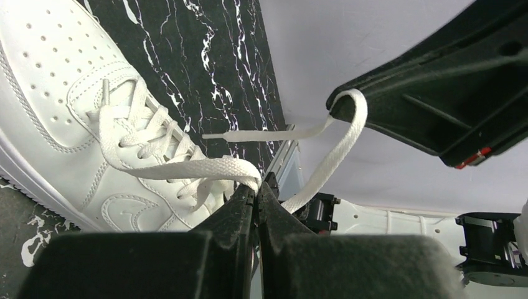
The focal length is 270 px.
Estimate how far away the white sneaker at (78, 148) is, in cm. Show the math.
Real size ≈ 11.2 cm
Edge pixels: (33, 198), (142, 80)
Size in pixels = √((142 - 33)² + (198 - 80)²) = 161 px
Distance = focal length × real size / size in pixels = 270 × 11.2 / 161 = 18.8 cm
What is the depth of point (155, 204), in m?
0.190
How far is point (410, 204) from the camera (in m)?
0.735
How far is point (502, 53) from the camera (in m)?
0.123
